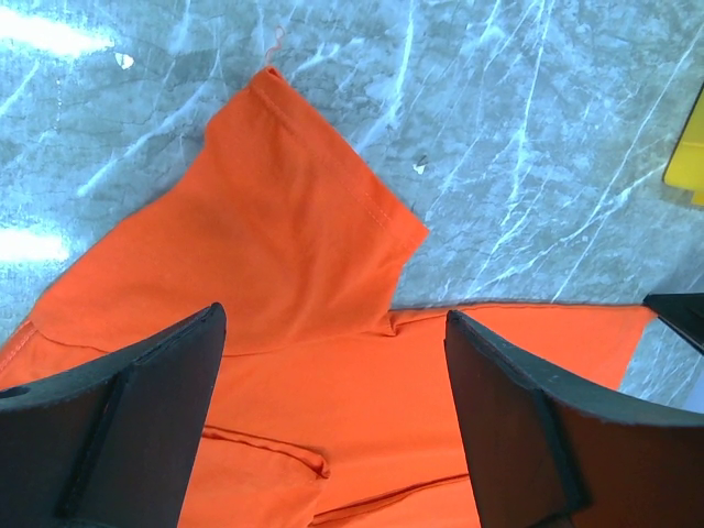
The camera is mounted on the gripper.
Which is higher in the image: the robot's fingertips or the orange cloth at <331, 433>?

The robot's fingertips are higher in the image.

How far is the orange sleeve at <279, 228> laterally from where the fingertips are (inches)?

Should be 1.5 inches to the left.

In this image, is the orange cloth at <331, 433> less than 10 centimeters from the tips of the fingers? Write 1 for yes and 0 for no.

0

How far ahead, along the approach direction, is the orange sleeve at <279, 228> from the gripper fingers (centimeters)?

That'd be 9.9 centimeters.

